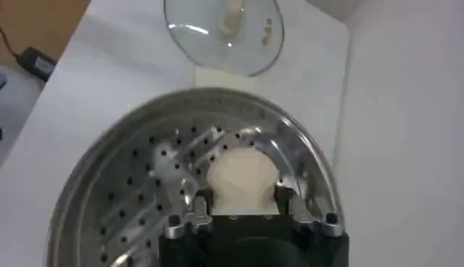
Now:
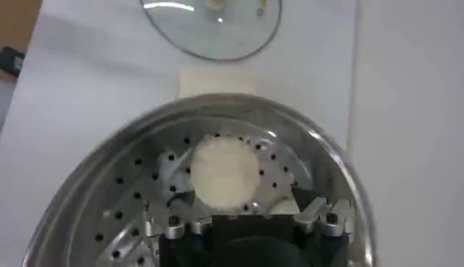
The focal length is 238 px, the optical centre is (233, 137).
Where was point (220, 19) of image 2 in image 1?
[229, 44]
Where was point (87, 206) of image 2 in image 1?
[107, 167]
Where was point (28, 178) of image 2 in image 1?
[47, 152]
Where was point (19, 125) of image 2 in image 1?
[48, 106]
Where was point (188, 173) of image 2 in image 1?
[192, 155]
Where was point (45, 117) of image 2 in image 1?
[71, 102]
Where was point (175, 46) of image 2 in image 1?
[190, 59]
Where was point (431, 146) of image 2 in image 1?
[407, 175]
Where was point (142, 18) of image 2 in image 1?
[165, 33]
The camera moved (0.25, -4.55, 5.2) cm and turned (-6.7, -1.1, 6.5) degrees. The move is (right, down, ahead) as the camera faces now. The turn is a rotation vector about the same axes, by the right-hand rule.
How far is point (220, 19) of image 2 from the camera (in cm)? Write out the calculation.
Same point in image 1: (229, 44)
Lens distortion: small
Corrected for the turn = (229, 44) rotated by (6.7, 1.1, -6.5) degrees = (221, 11)
Disparity in y = 11 - 19 = -8 px, too small to triangulate
Estimated depth ≈ 45.4 cm
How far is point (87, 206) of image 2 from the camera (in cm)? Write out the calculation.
Same point in image 1: (107, 167)
Lens distortion: small
Corrected for the turn = (107, 167) rotated by (6.7, 1.1, -6.5) degrees = (117, 152)
Disparity in y = 152 - 206 = -54 px
Pixels from centre = 152 - 137 = 15 px
Depth = (focal length * move down - pixels from centre * move ahead) / disparity = (238 * (-4.55) - 15 * 5.2) / (-54) = (-1082.9 - 78) / (-54) = -1160.9 / (-54) = 21.5 cm
